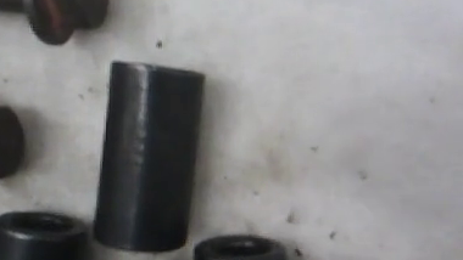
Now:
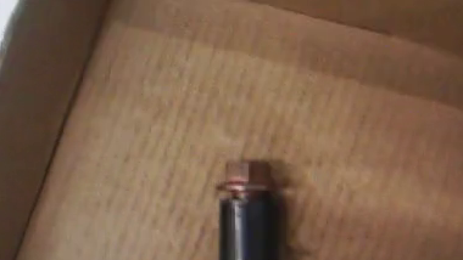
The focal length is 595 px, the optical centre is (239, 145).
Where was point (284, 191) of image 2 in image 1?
out of view
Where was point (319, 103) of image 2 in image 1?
out of view
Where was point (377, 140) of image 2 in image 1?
out of view
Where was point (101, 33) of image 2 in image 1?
out of view
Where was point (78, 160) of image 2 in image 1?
out of view
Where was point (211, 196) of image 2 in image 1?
out of view
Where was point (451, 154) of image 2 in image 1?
out of view
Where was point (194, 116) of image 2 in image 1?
out of view
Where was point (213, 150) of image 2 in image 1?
out of view
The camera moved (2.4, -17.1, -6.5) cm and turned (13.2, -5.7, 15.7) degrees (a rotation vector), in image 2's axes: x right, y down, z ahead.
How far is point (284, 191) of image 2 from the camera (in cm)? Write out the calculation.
Same point in image 1: out of view, so can't triangulate
Depth ≈ 20.0 cm
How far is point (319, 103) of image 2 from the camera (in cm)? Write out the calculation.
Same point in image 1: out of view, so can't triangulate
Depth ≈ 20.0 cm
